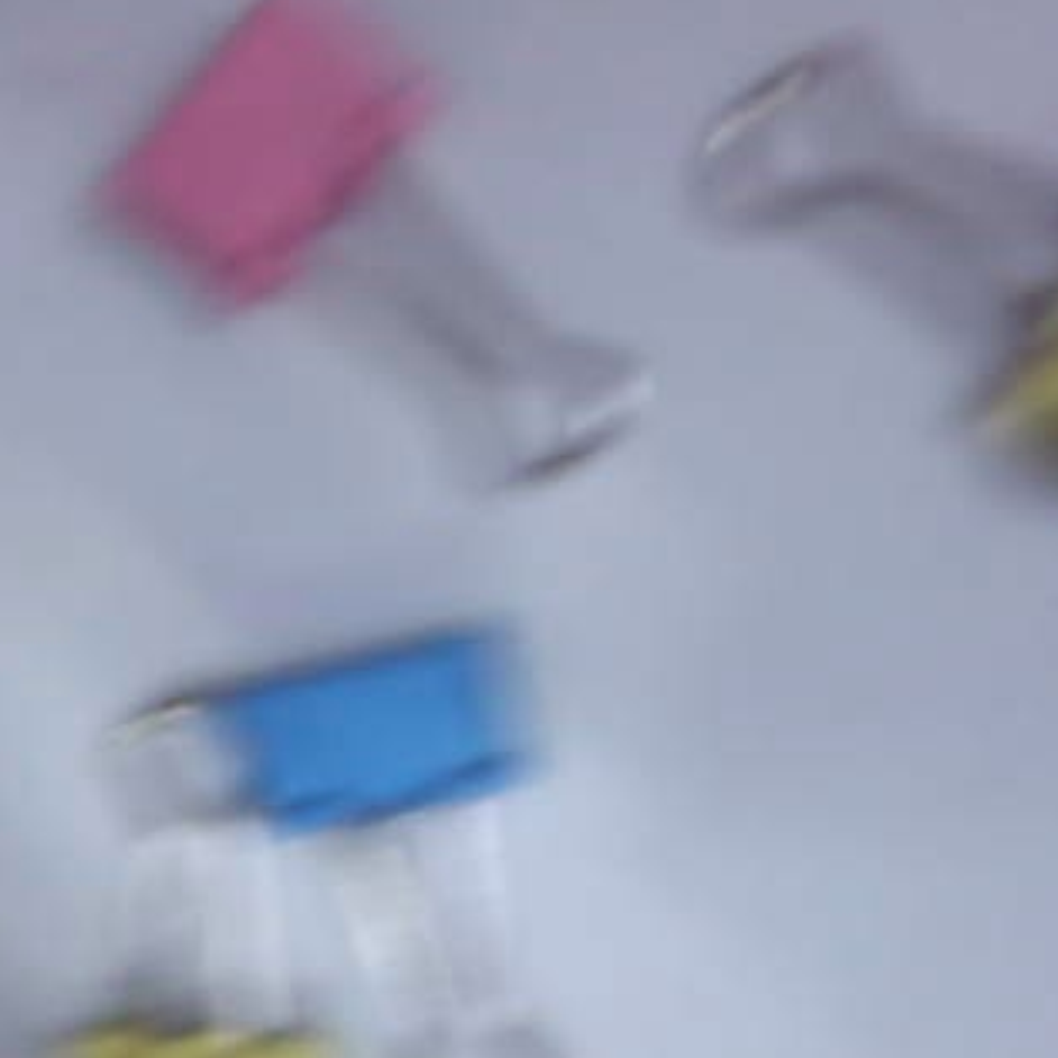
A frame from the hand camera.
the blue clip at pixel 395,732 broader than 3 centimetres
no
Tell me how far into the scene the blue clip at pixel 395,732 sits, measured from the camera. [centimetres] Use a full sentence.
Looking through the camera, the blue clip at pixel 395,732 is about 13.9 centimetres away.
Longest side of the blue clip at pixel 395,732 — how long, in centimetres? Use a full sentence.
The actual length of the blue clip at pixel 395,732 is close to 2.6 centimetres.
